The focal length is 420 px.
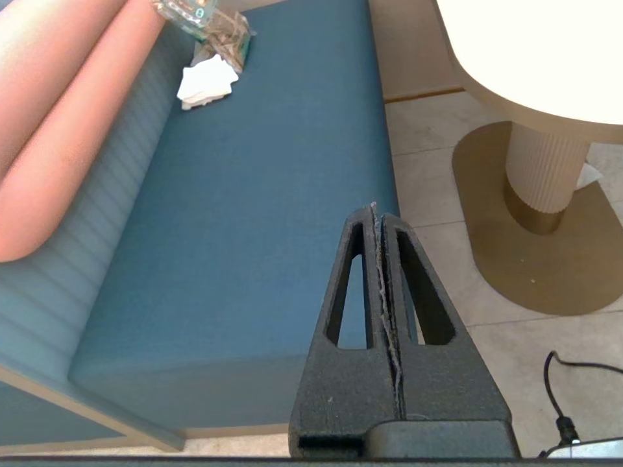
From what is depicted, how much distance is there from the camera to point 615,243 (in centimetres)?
104.0

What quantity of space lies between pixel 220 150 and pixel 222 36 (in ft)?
1.26

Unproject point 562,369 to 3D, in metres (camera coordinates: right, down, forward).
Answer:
(0.559, 0.303, 0.908)

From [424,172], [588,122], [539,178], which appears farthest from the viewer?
[424,172]

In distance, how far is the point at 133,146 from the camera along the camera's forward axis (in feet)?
2.97

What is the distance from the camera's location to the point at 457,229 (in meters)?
1.19

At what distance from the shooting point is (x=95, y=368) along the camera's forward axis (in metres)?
0.65

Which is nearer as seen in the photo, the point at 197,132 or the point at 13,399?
the point at 13,399

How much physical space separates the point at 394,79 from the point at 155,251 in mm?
1177

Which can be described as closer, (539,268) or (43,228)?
(43,228)

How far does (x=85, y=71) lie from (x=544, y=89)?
0.72 metres

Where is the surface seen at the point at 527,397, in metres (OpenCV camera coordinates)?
(0.472, 0.357, 0.893)

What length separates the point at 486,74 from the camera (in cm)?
39.0

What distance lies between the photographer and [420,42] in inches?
56.97

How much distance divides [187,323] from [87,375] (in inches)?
6.88

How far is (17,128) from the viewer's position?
60.5 centimetres

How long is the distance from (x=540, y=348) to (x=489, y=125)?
2.572 feet

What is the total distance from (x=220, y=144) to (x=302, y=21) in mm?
522

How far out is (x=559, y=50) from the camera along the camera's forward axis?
0.39 metres

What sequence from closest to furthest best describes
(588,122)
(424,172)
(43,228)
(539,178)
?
(588,122) → (43,228) → (539,178) → (424,172)

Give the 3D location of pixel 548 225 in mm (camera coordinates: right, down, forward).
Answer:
(624, -22, 1080)

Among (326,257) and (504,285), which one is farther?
(504,285)

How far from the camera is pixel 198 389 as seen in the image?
0.69 m
